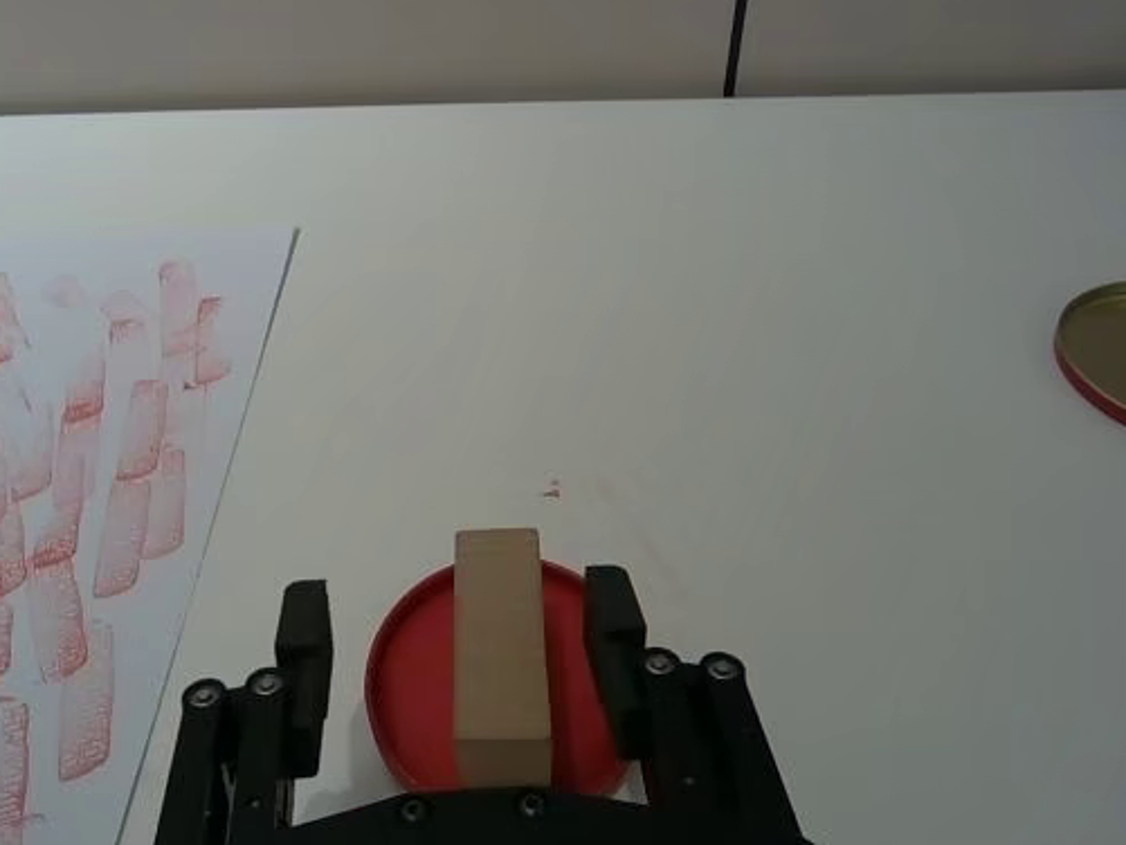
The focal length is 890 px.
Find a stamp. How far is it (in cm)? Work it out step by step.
Location: (497, 679)
Opposite edges: (455, 657), (545, 657)
Size in the image = 545 - 455 = 90 px
Physical size ~ 1.7 cm
Depth = focal length * physical size / size in the image = 890 * 1.7 / 90 = 16.8 cm
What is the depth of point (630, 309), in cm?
29.4
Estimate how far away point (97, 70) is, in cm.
40.9
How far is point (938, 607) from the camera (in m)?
0.215
